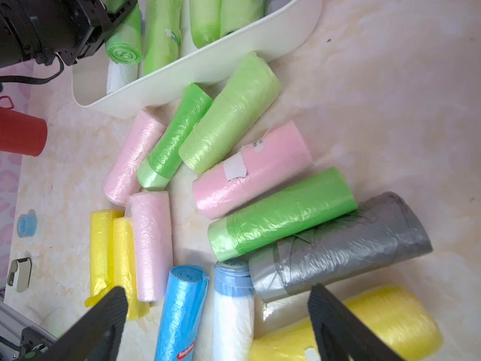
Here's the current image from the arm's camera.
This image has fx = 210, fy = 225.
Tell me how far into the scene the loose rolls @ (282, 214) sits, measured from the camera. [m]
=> 0.20 m
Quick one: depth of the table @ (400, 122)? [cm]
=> 20 cm
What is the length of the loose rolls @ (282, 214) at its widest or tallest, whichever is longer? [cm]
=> 15 cm
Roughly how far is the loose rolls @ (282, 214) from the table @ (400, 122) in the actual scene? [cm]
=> 14 cm
